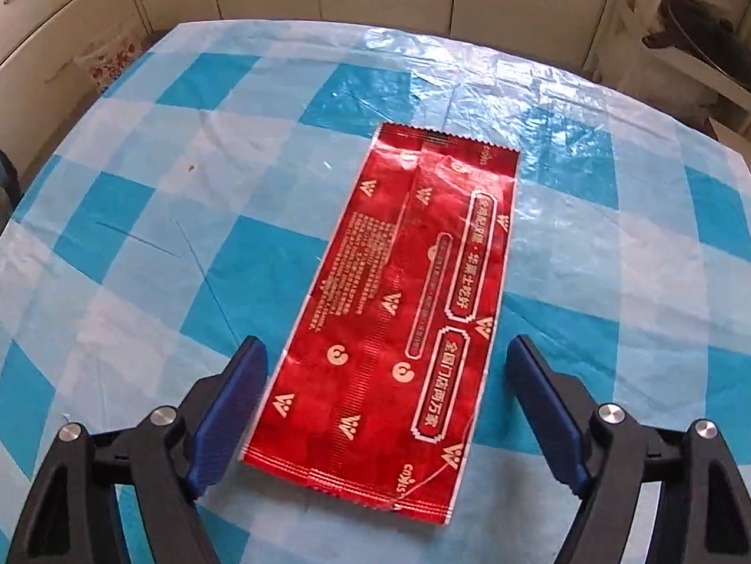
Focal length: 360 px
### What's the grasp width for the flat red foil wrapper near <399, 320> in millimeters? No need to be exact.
around 66 mm

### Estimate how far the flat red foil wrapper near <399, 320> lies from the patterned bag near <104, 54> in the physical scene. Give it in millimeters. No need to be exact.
around 1068 mm

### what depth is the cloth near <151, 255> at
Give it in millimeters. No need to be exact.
around 135 mm

